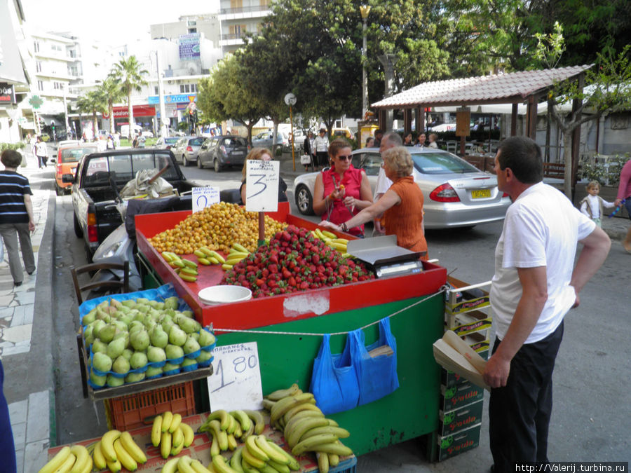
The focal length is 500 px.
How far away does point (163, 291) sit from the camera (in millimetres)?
3518

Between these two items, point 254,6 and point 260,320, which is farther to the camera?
point 254,6

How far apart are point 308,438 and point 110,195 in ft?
26.8

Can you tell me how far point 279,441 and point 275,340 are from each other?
1.76ft

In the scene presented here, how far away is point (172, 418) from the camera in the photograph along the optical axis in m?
2.58

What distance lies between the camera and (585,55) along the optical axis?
17.7 m

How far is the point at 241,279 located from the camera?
130 inches

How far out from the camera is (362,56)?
799 inches

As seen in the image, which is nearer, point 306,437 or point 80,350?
point 306,437

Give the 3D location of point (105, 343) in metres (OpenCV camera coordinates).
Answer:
(-1.07, 0.54, 2.56)

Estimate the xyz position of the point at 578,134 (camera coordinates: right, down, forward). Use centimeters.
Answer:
(727, -282, 1393)

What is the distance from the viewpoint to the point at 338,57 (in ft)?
71.8

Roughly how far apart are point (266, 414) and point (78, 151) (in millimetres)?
19004

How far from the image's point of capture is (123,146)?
185 feet

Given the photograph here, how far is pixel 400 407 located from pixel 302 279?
3.46 feet

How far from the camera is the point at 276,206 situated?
405cm

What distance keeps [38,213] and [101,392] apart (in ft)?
43.0

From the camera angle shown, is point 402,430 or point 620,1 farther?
point 620,1

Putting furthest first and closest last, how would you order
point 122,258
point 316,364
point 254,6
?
point 254,6 → point 122,258 → point 316,364

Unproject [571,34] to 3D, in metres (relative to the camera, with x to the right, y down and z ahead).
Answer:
(8.55, -6.74, 16.78)

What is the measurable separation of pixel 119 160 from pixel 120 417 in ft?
25.9

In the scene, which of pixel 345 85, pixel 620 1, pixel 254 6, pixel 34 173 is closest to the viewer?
pixel 620 1

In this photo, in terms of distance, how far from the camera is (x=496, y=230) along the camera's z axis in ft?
35.0
